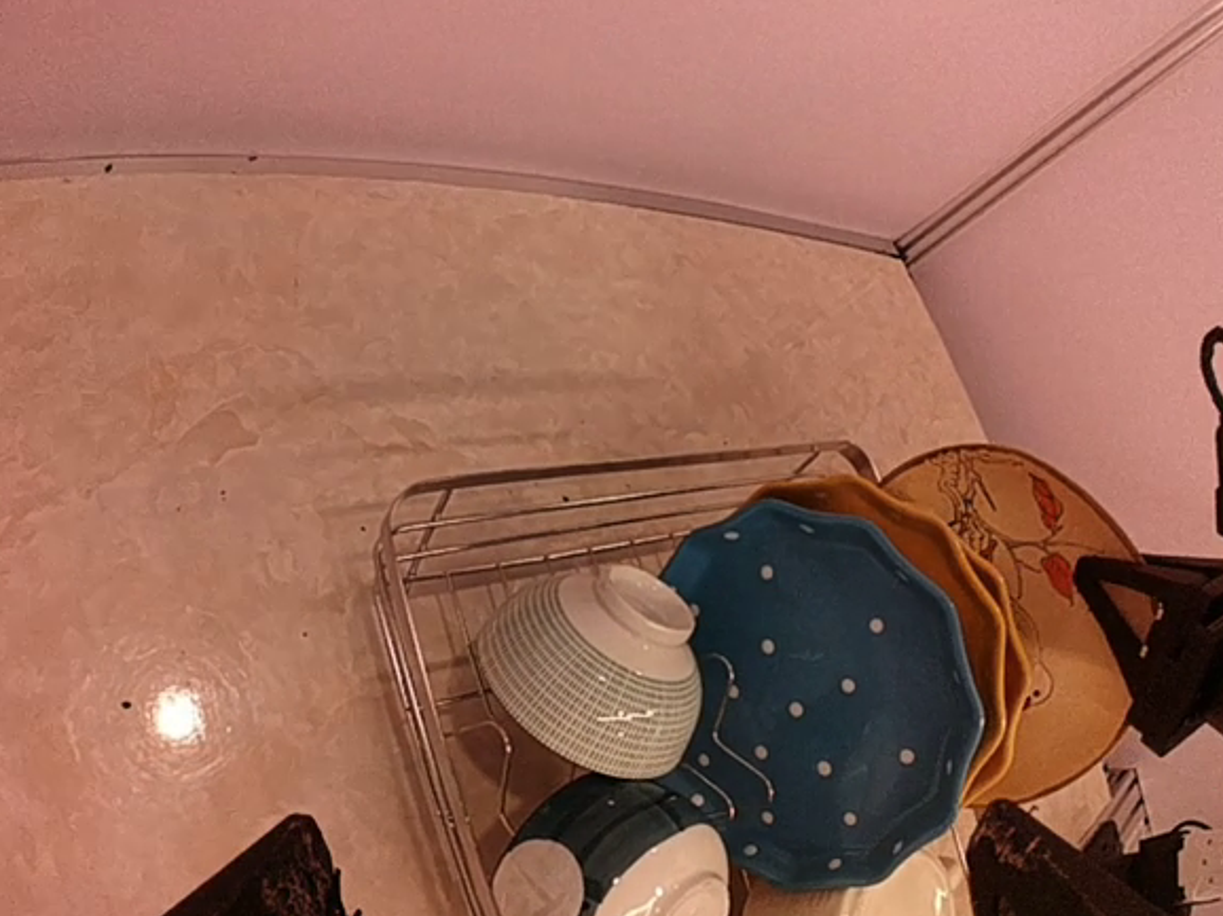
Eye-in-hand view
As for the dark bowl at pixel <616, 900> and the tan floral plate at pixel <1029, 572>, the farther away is the tan floral plate.
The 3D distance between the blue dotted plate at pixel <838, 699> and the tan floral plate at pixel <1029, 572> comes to 12.4 centimeters.
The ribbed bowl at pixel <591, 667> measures 9.0 centimeters across.
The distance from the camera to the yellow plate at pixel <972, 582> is 30.8 centimeters.
